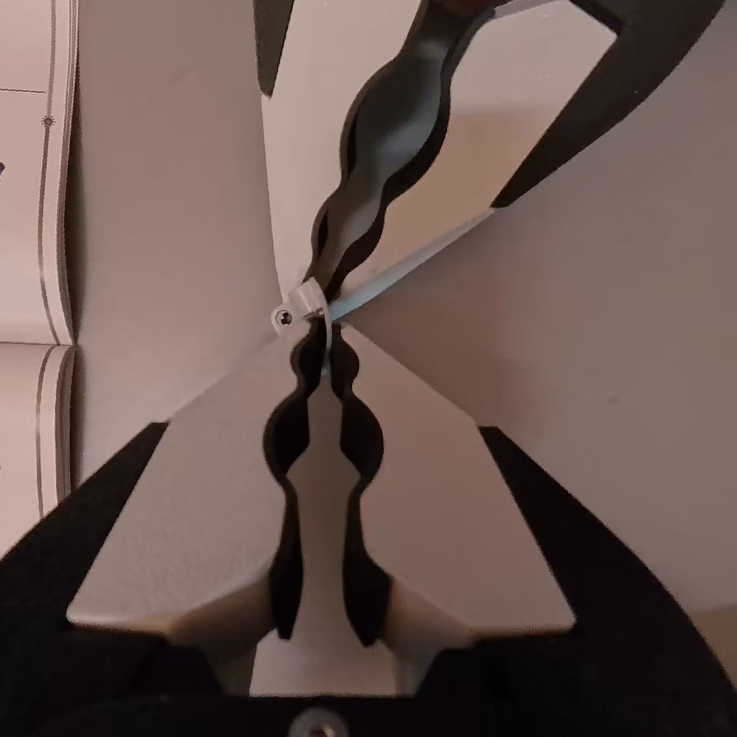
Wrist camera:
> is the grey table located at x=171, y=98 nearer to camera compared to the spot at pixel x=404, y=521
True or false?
False
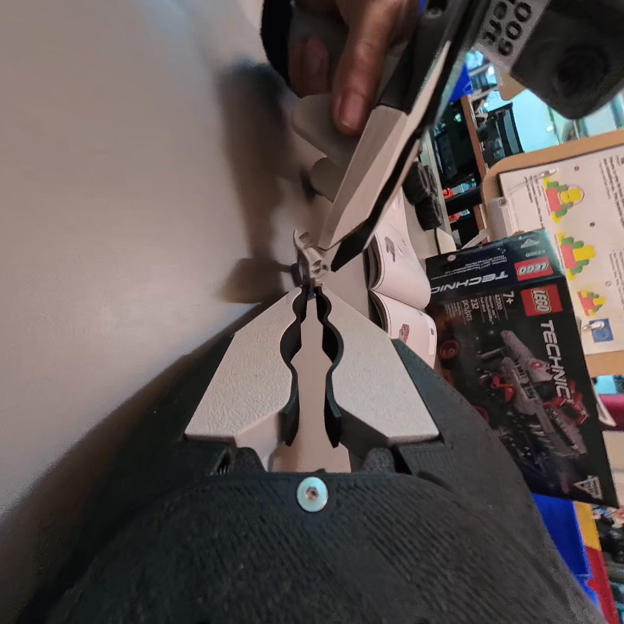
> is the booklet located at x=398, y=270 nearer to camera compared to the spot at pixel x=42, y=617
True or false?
False
